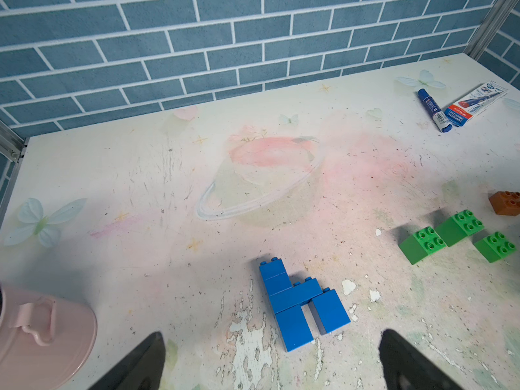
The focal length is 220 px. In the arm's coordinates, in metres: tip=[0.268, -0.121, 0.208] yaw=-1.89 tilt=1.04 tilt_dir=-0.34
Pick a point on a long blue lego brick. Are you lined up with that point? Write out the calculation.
Long blue lego brick: pixel (295, 331)
Spot straight below the gripper: (267, 351)
Error right in the image ≈ 0.031 m
Error up in the image ≈ 0.017 m
Image right, in the arm's axes = (cos(yaw), sin(yaw)) = (cos(-1.89), sin(-1.89)) = (-0.314, -0.949)
Image up, in the arm's axes = (-sin(yaw), cos(yaw)) = (0.949, -0.314)
Move = error right × image right + error up × image up = 0.031 × (-0.314, -0.949) + 0.017 × (0.949, -0.314) = (0.006, -0.035) m
New position = tip + move = (0.268, -0.121) + (0.006, -0.035) = (0.274, -0.156) m
Distance to move = √(0.006² + (-0.035)²) = 0.036 m
Lined up (within 0.02 m)? 0.036 ≥ 0.02, so no
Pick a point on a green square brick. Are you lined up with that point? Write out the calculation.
Green square brick: pixel (423, 243)
Spot straight below the gripper: (267, 351)
Error right in the image ≈ 0.206 m
Error up in the image ≈ 0.111 m
Image right, in the arm's axes = (cos(yaw), sin(yaw)) = (cos(-1.89), sin(-1.89)) = (-0.314, -0.949)
Image up, in the arm's axes = (-sin(yaw), cos(yaw)) = (0.949, -0.314)
Move = error right × image right + error up × image up = 0.206 × (-0.314, -0.949) + 0.111 × (0.949, -0.314) = (0.041, -0.230) m
New position = tip + move = (0.268, -0.121) + (0.041, -0.230) = (0.309, -0.351) m
Distance to move = √(0.041² + (-0.230)²) = 0.234 m
Lined up (within 0.02 m)? 0.234 ≥ 0.02, so no
